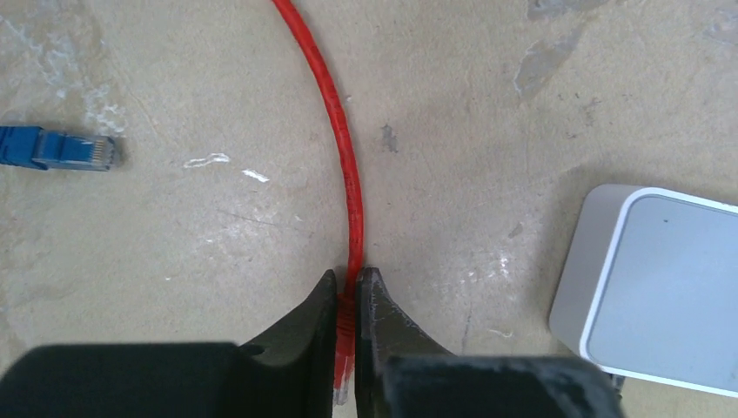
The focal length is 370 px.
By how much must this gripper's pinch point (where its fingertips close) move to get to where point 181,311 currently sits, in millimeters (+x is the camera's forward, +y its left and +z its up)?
(2, 70, -16)

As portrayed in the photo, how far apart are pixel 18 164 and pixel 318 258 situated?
10.9cm

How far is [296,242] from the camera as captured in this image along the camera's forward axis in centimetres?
14.8

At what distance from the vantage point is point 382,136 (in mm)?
142

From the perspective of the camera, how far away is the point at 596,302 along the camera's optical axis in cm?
13.2

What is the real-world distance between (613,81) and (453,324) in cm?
11.5

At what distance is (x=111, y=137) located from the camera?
0.137m

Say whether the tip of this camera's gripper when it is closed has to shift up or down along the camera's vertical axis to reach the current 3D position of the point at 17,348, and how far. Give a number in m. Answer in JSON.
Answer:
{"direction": "down", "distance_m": 0.031}

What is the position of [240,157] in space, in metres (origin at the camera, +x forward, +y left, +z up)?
(0.141, 0.051, 0.021)

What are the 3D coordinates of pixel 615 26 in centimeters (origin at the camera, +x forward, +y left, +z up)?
(13.9, -9.1, 7.0)

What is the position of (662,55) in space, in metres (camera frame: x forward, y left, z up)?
(0.142, -0.110, 0.060)

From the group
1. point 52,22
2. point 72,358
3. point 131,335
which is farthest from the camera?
point 131,335

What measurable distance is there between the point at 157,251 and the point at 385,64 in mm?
113

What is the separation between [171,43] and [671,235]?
0.190 m

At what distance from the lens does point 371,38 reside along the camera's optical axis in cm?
13.6

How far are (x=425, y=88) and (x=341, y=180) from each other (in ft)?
0.153

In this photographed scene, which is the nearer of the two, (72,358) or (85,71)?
(72,358)

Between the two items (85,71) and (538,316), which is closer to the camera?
(85,71)

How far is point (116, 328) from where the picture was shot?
0.150 metres

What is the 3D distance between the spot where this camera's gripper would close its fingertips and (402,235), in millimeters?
24

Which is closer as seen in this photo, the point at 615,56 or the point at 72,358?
the point at 72,358

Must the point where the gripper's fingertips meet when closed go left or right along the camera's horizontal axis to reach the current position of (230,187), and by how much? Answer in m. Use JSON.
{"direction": "left", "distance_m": 0.047}

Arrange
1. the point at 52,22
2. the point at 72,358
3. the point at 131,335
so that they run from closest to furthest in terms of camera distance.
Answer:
the point at 72,358 < the point at 52,22 < the point at 131,335

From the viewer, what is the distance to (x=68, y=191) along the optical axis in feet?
0.459

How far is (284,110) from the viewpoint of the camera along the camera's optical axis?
0.454 feet

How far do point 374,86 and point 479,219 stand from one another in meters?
0.066

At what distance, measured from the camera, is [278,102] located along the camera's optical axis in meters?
0.138
